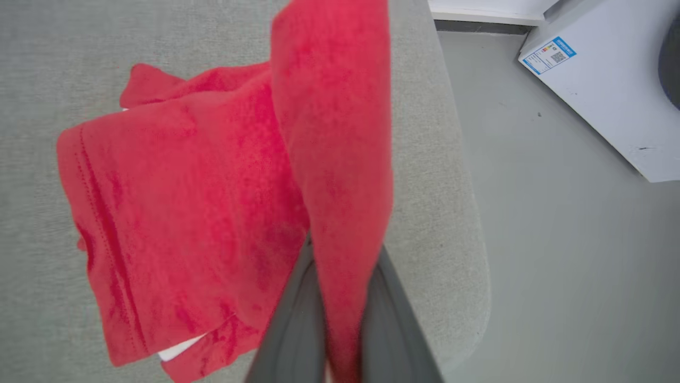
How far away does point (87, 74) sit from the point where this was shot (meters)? Roughly 0.170m.
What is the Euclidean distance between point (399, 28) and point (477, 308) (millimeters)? Around 277mm, point to point.
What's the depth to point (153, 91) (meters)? Roughly 0.176m.
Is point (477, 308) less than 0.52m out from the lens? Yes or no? Yes.
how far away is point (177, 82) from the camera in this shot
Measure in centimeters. 18.3cm or so.
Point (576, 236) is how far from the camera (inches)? 27.8in, roughly.
